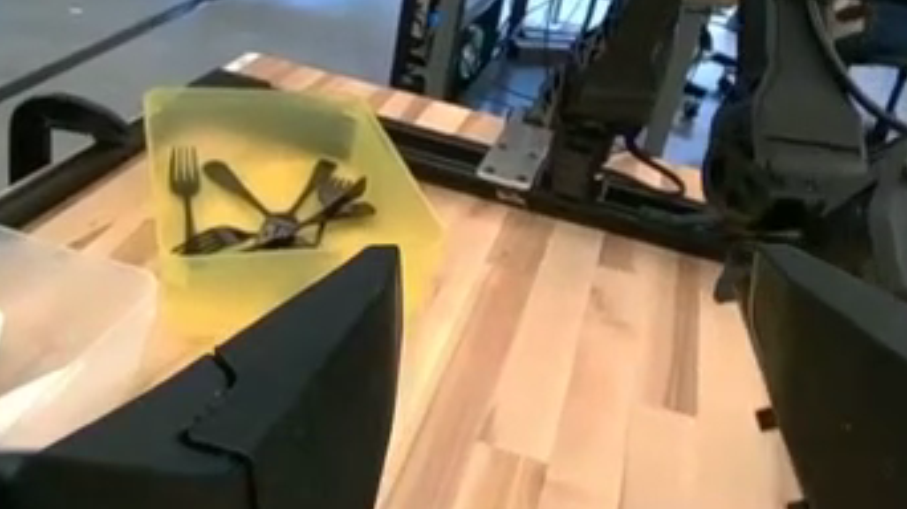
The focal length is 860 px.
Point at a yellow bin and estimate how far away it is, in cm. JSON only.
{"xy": [269, 131], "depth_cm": 76.3}
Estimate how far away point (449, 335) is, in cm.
59.2
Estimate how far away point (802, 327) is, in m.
0.092
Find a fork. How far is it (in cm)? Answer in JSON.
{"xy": [181, 168], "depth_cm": 69.9}
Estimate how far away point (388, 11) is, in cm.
378.0
